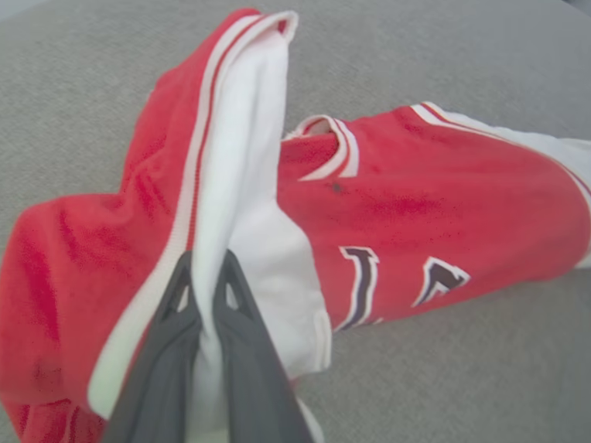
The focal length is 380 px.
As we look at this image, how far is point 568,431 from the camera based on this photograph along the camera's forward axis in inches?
7.63

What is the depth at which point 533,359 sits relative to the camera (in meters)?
0.205

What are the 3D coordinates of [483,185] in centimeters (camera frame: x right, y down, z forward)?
(7.9, -1.5, 17.7)

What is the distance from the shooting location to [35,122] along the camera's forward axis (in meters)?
0.201

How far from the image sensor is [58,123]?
0.204 metres

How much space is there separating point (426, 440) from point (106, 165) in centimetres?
20.5

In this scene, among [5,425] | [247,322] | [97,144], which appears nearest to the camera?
[247,322]

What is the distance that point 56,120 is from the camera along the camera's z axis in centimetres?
20.5

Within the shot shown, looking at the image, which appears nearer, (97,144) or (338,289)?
(338,289)

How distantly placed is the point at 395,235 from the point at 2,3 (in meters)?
0.489

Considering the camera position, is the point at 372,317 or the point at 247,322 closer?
the point at 247,322

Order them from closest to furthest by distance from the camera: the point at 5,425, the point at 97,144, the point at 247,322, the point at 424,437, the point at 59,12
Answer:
1. the point at 247,322
2. the point at 5,425
3. the point at 424,437
4. the point at 97,144
5. the point at 59,12

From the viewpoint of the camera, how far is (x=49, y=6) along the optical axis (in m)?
0.271

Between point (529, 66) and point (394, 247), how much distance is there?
0.266 meters

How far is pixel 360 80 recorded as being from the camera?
0.271m

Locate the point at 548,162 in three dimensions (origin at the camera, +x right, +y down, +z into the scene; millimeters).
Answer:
(122, -28, 206)

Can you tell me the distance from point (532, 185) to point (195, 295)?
17.2cm

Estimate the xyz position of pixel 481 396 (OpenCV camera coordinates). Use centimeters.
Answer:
(8.5, 8.2, 18.7)

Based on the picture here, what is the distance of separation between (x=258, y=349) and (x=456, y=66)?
0.301m

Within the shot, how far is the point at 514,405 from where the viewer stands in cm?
19.1

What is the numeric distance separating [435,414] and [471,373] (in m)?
0.029

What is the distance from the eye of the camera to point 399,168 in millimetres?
208

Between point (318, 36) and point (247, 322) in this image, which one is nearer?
point (247, 322)
